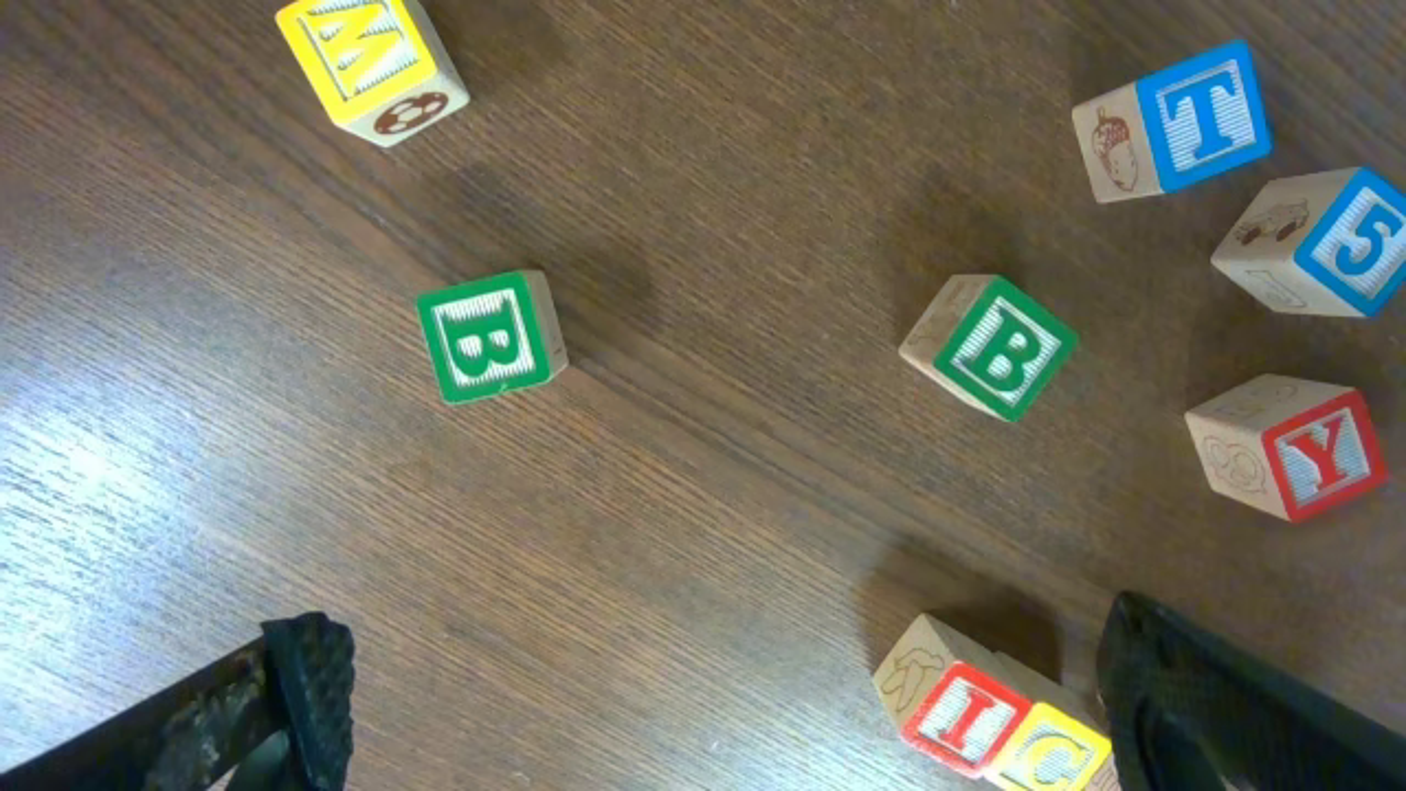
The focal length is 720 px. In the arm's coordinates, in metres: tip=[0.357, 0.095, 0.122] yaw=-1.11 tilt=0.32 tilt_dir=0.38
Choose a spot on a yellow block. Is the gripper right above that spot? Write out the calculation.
Yellow block: at (1057, 750)
Going straight down, the gripper lands at: (688, 447)
Offset right in the image ~ 0.111 m
Offset up in the image ~ -0.086 m
Image right, in the arm's axes = (cos(yaw), sin(yaw)) = (cos(-1.11), sin(-1.11)) = (0.445, -0.896)
Image up, in the arm's axes = (-sin(yaw), cos(yaw)) = (0.896, 0.445)
Move = offset right * image right + offset up * image up = 0.111 * (0.445, -0.896) + (-0.086) * (0.896, 0.445) = (-0.028, -0.138) m
New position = tip + move = (0.357, 0.095) + (-0.028, -0.138) = (0.329, -0.043) m
Length of the move = sqrt((-0.028)**2 + (-0.138)**2) = 0.141 m
Lined up (within 0.02 m)? 0.141 >= 0.02, so no
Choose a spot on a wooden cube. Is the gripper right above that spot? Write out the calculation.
Wooden cube: at (1310, 253)
Going straight down, the gripper lands at: (688, 447)
Offset right in the image ~ 0.166 m
Offset up in the image ~ 0.060 m
Image right, in the arm's axes = (cos(yaw), sin(yaw)) = (cos(-1.11), sin(-1.11)) = (0.445, -0.896)
Image up, in the arm's axes = (-sin(yaw), cos(yaw)) = (0.896, 0.445)
Move = offset right * image right + offset up * image up = 0.166 * (0.445, -0.896) + 0.060 * (0.896, 0.445) = (0.128, -0.122) m
New position = tip + move = (0.357, 0.095) + (0.128, -0.122) = (0.485, -0.027) m
Length of the move = sqrt(0.128**2 + (-0.122)**2) = 0.177 m
Lined up (within 0.02 m)? 0.177 >= 0.02, so no
